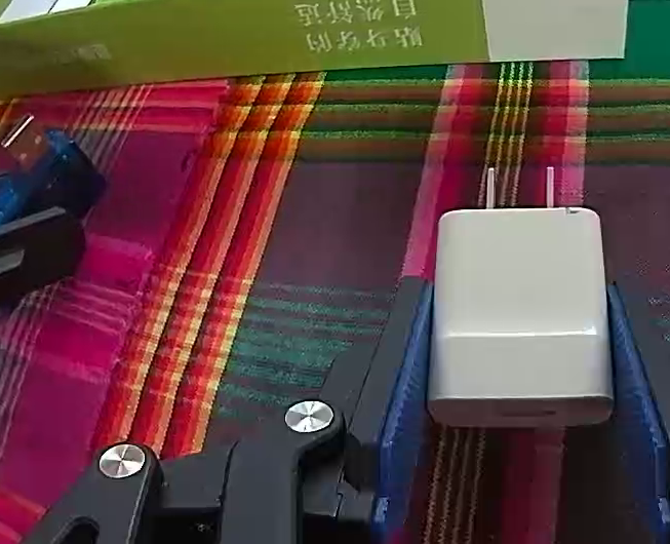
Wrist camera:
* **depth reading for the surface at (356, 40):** 16.5 cm.
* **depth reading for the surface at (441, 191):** 14.9 cm.
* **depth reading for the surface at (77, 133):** 20.4 cm.
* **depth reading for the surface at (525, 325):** 10.6 cm.
